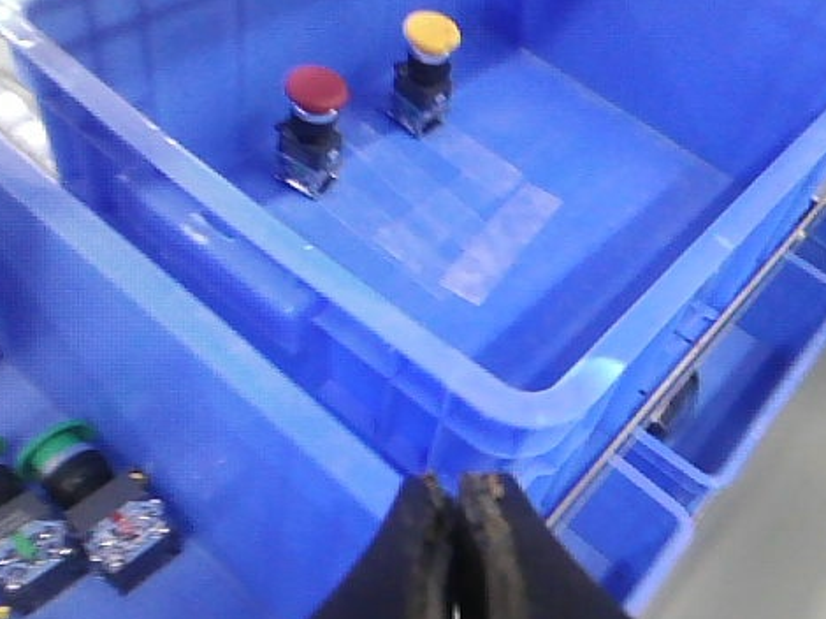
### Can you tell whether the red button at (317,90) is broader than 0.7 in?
yes

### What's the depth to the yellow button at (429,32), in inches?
22.9 in, roughly.

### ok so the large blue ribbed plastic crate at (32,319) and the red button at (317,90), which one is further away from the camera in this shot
The red button, by depth.

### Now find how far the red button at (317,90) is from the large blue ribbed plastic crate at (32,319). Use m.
Somewhere around 0.224 m.

